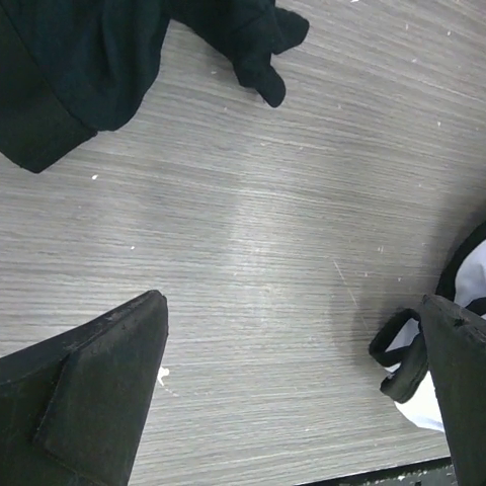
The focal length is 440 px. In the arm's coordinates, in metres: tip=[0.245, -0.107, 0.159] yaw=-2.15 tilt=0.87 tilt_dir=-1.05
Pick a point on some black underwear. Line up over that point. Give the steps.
Black underwear: at (24, 82)
Where the gripper would land: (186, 248)
Error right in the picture ≈ -0.081 m
Error up in the picture ≈ 0.086 m
Picture right, in the arm's axes = (cos(yaw), sin(yaw)) = (cos(-2.15), sin(-2.15)) = (-0.547, -0.837)
Picture up, in the arm's axes = (-sin(yaw), cos(yaw)) = (0.837, -0.547)
Move = error right · picture right + error up · picture up = -0.081 · (-0.547, -0.837) + 0.086 · (0.837, -0.547) = (0.116, 0.021) m
New position = tip + move = (0.245, -0.107) + (0.116, 0.021) = (0.361, -0.086) m
Length of the move = √(0.116² + 0.021²) = 0.118 m
Lined up to begin with (within 0.02 m)? 0.118 ≥ 0.02, so no
